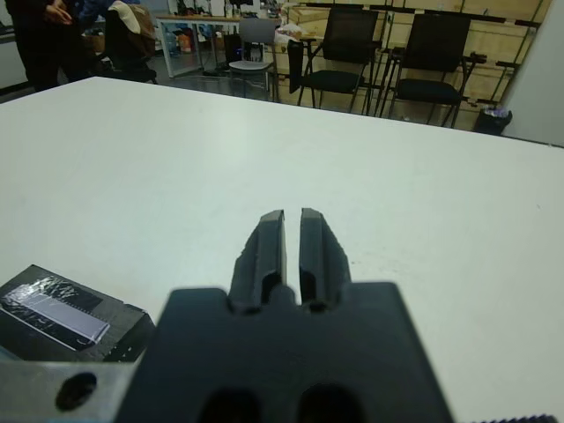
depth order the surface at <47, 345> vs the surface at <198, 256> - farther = surface at <198, 256>
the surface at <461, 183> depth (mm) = 351
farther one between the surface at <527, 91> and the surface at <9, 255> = surface at <527, 91>
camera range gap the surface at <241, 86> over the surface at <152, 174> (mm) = 2741
